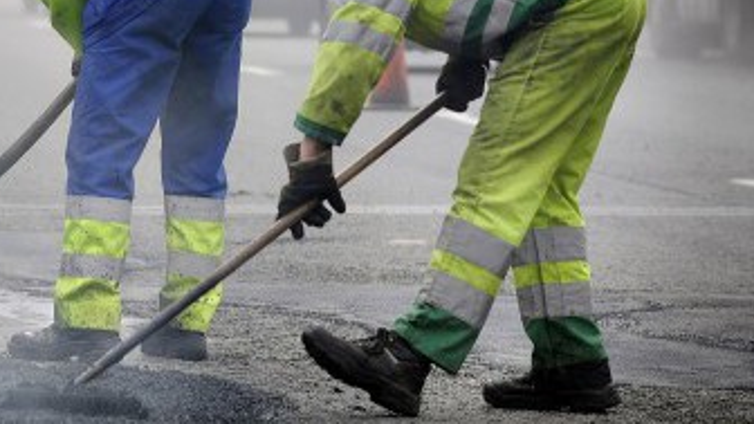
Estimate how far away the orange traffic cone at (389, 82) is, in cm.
2887.9
